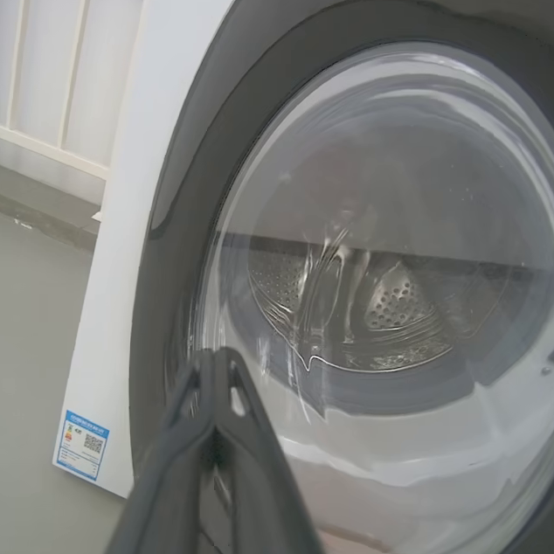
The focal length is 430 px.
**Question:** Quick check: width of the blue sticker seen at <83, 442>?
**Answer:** Approximately 69 millimetres

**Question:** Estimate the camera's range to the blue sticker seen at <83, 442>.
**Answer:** Approximately 602 millimetres

